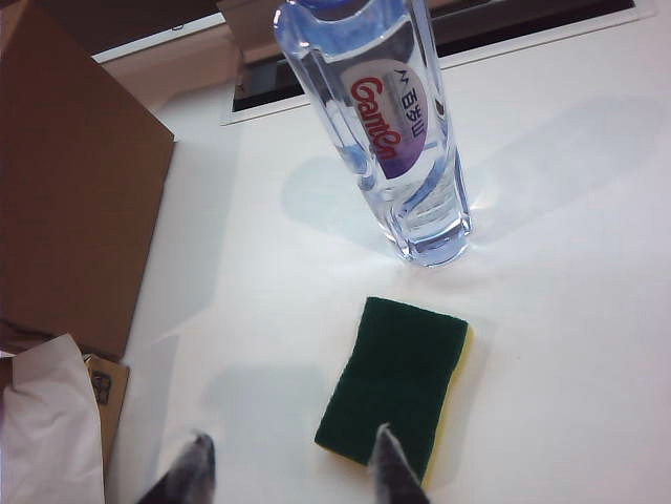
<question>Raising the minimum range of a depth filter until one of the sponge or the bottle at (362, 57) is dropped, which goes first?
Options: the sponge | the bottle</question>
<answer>the bottle</answer>
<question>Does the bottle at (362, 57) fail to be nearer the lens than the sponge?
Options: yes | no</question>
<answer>no</answer>
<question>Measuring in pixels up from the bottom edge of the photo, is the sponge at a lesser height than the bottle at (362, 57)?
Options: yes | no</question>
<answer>yes</answer>
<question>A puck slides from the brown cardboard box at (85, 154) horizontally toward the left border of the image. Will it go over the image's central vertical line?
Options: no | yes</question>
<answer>no</answer>
